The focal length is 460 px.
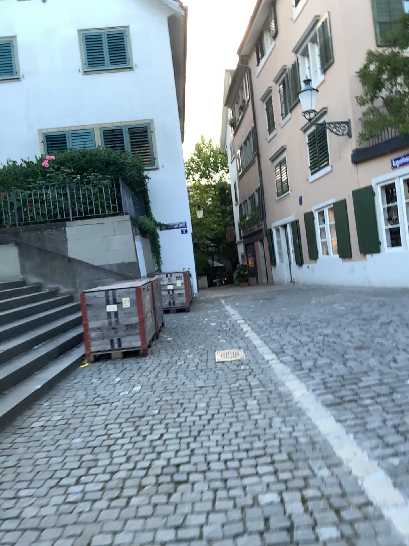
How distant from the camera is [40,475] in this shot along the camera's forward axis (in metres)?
2.85

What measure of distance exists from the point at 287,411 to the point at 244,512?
1370 mm

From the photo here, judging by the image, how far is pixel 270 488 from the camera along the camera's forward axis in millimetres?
2469

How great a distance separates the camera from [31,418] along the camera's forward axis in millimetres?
3891

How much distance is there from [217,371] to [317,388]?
124cm

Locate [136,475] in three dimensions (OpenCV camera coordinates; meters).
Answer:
(-0.41, 1.26, 2.75)

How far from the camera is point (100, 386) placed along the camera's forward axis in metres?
4.70

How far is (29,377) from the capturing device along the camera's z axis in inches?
185

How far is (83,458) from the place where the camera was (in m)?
3.06

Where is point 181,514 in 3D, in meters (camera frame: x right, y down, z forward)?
(-0.11, 1.25, 2.30)

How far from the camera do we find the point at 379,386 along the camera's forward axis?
3.85 meters

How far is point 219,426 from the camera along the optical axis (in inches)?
134

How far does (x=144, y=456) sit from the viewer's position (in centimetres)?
301

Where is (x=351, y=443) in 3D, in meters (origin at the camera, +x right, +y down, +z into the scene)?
(0.94, 1.12, 2.88)
